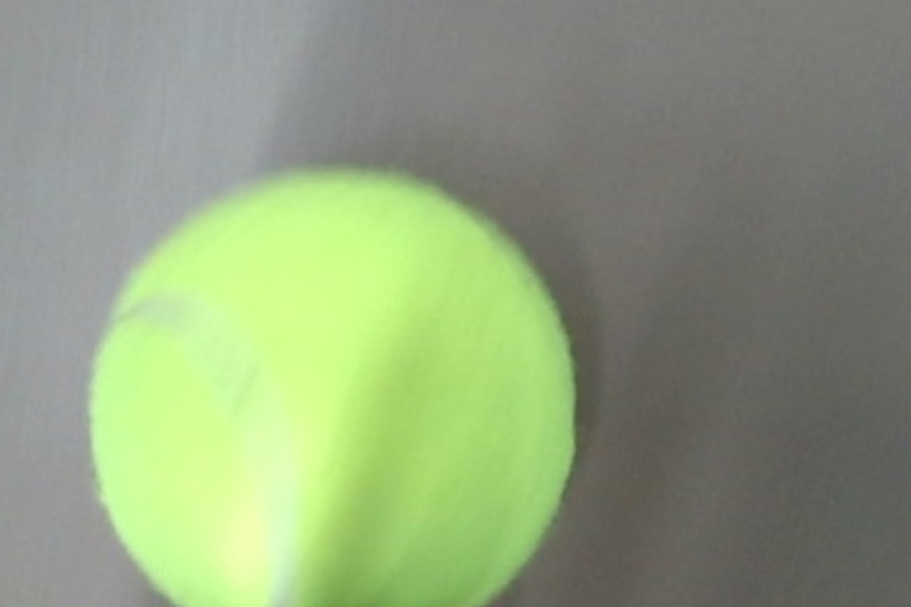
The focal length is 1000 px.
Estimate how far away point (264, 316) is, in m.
0.127
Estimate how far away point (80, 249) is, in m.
0.175
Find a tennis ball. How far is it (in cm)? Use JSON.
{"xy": [333, 375], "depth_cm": 12.4}
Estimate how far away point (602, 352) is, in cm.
17.4
